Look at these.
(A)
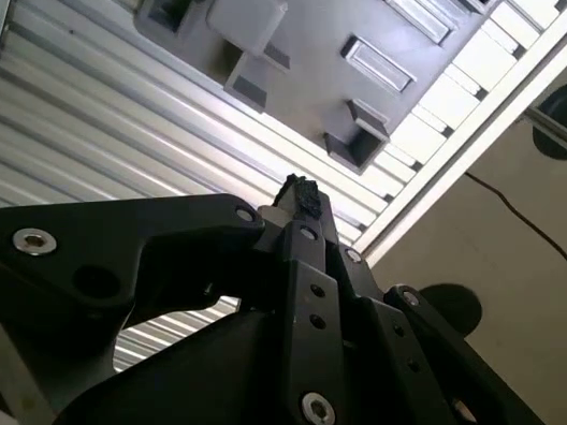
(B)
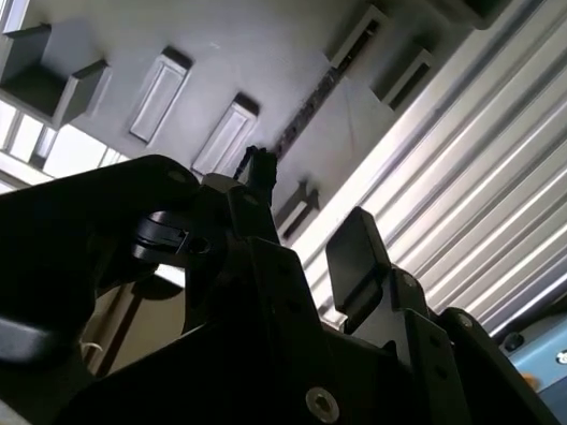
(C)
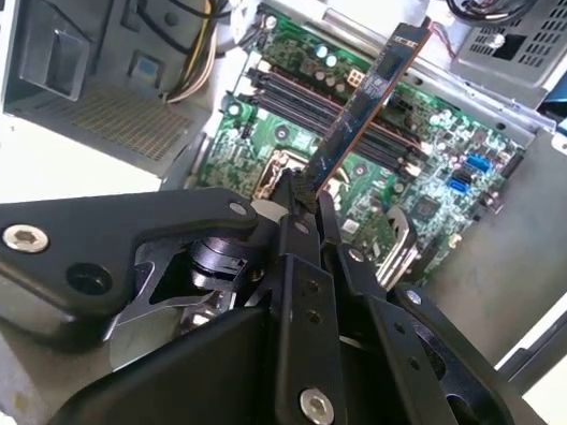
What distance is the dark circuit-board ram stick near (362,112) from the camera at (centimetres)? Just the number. 14.8
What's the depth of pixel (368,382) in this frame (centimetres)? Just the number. 8.1
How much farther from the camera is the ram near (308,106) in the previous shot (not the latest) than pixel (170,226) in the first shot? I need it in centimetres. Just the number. 16.7
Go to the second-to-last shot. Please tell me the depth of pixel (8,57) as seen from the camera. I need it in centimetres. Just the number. 21.2
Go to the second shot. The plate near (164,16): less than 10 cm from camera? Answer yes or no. no
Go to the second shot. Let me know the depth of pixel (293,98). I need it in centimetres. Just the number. 25.5
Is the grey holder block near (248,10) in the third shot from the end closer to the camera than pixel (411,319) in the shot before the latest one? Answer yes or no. no
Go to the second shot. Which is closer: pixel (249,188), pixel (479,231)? pixel (249,188)
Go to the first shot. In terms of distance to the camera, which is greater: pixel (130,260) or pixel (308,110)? pixel (308,110)
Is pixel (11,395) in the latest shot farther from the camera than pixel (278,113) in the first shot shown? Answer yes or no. no
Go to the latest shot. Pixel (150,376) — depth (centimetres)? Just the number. 6.2
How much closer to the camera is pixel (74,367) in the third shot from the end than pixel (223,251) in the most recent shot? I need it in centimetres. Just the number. 4.3
